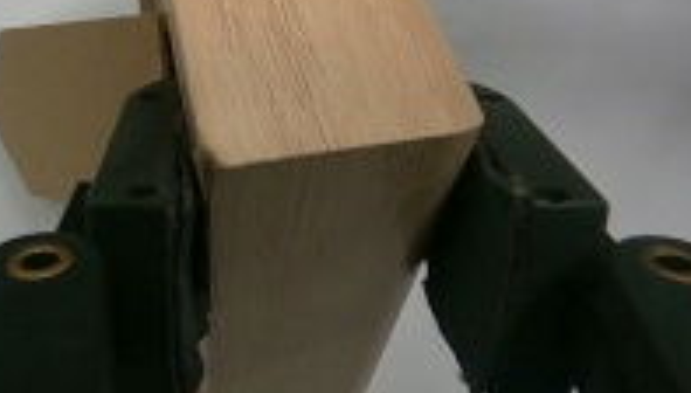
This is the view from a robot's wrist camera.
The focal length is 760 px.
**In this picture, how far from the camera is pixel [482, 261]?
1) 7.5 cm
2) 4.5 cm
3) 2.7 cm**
1

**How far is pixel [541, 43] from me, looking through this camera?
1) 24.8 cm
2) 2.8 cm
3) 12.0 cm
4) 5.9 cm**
1

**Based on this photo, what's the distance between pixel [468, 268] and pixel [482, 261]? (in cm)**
0.3 cm

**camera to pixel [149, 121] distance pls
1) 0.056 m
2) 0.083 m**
2

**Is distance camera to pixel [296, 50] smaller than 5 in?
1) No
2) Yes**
2

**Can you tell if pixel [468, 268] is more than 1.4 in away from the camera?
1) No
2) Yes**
2

